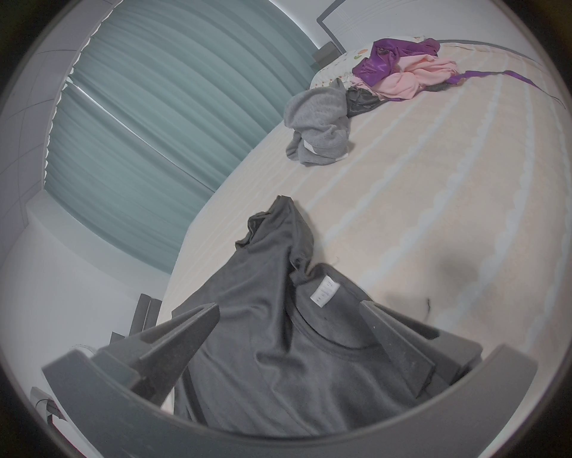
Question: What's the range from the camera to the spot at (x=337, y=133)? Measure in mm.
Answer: 236

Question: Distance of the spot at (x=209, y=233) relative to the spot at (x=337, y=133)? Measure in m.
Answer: 0.579

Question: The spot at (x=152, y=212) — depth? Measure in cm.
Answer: 141.6

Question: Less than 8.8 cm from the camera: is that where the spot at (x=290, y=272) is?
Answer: No.

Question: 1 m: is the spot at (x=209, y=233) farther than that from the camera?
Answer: No.

